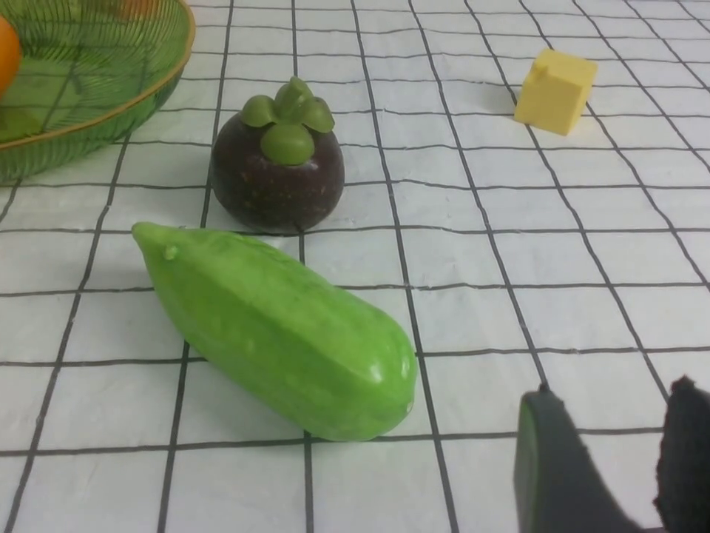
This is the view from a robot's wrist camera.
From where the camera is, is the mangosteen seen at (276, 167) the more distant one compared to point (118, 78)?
no
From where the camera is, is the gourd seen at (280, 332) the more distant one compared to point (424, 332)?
no
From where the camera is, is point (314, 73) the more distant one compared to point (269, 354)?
yes
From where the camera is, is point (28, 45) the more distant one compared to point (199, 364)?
yes
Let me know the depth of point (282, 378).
~22.7 centimetres
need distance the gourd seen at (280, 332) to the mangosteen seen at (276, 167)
~10.5 centimetres
